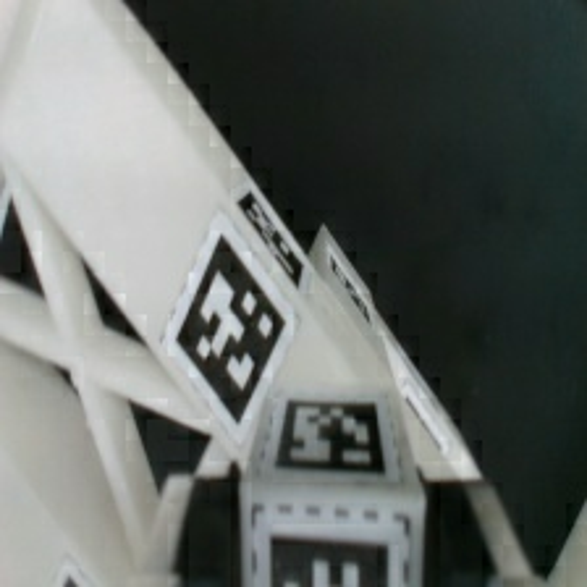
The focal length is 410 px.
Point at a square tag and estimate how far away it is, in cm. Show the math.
Position in the image: (231, 328)
Endpoints: (179, 304), (284, 351)
Size in the image = sqrt((284 - 179)^2 + (351 - 304)^2) = 115 px
Physical size: about 2.6 cm
Distance from the camera = focal length * physical size / size in the image = 410 * 2.6 / 115 = 9.3 cm
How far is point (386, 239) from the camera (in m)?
0.195
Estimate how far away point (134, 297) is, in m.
0.100
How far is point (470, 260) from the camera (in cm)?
19.5
